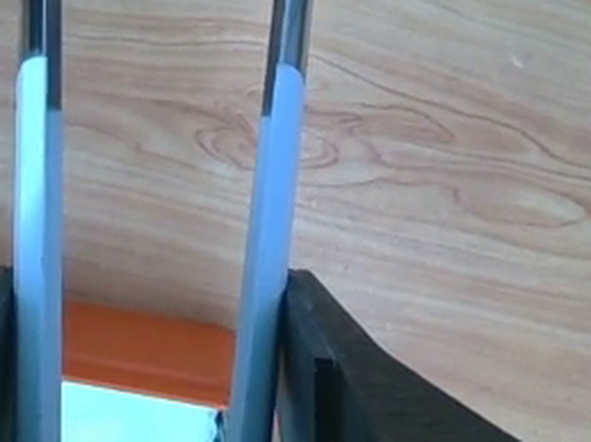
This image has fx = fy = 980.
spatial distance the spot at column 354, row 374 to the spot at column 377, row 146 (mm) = 228
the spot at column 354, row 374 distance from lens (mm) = 100
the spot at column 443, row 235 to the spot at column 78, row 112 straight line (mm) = 127
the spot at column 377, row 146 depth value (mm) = 324
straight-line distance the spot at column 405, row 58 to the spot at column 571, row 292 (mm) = 97
